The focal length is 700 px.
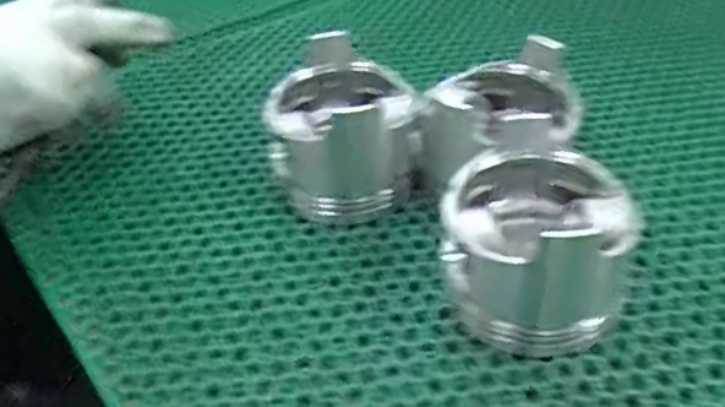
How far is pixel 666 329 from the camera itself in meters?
0.337

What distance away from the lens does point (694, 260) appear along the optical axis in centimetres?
37.1

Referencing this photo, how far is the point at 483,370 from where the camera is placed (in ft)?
1.076

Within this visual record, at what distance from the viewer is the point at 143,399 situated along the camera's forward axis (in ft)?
1.075

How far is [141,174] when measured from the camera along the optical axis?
1.489 ft

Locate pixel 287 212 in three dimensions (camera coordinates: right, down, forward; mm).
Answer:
(-45, 5, 418)

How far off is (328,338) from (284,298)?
0.116 ft

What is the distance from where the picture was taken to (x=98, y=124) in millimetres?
490

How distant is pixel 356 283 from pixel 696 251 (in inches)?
7.16

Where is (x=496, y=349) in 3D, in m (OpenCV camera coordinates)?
(0.064, 0.070, 0.336)

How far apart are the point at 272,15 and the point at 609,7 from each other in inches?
11.22

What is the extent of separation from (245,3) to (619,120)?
34.4 centimetres

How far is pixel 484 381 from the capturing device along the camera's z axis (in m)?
0.322

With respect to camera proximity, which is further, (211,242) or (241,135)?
(241,135)

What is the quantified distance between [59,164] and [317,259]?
19.2 centimetres

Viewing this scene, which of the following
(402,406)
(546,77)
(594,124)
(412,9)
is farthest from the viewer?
(412,9)

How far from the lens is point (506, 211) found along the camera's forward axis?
1.200 feet

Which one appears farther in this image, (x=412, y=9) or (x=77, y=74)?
(x=412, y=9)

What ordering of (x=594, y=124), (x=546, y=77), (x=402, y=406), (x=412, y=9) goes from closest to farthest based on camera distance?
1. (x=402, y=406)
2. (x=546, y=77)
3. (x=594, y=124)
4. (x=412, y=9)

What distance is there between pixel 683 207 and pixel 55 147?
0.392 m

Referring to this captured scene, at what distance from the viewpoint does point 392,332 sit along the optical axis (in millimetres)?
347

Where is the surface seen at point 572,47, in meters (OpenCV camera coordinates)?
(0.164, -0.122, 0.548)
